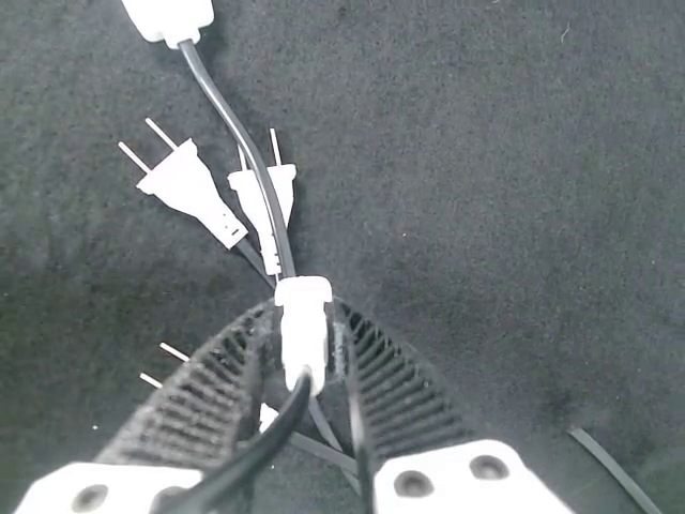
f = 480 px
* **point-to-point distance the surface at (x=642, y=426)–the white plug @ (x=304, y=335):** 6.4 inches.
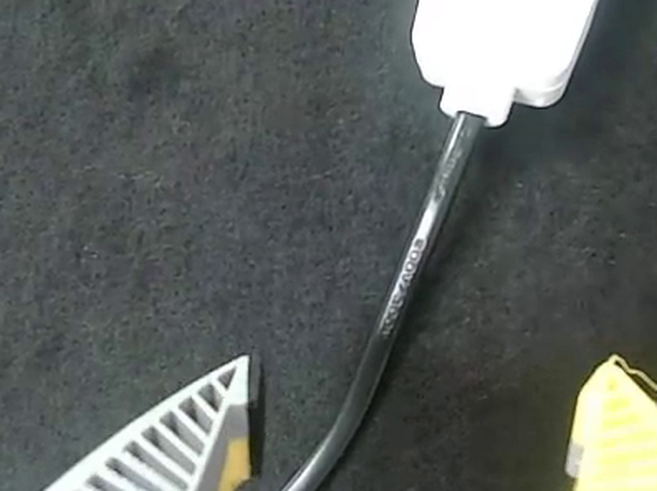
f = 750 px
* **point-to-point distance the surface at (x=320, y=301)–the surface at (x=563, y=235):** 1.9 inches.
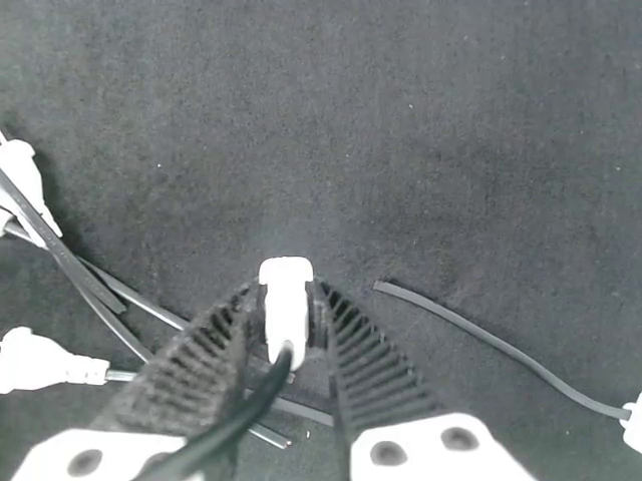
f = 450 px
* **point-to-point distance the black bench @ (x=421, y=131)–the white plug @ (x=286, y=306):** 4.3 inches.
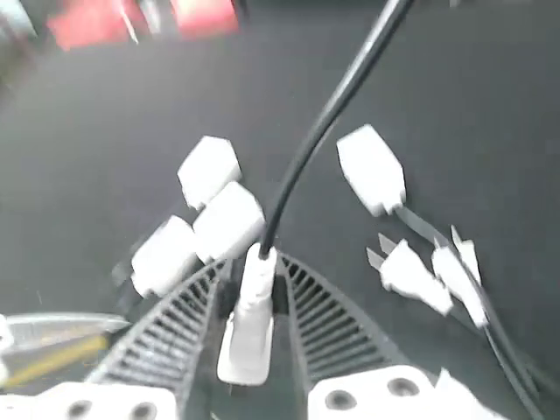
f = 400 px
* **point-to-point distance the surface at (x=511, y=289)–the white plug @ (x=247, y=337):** 6.8 inches.
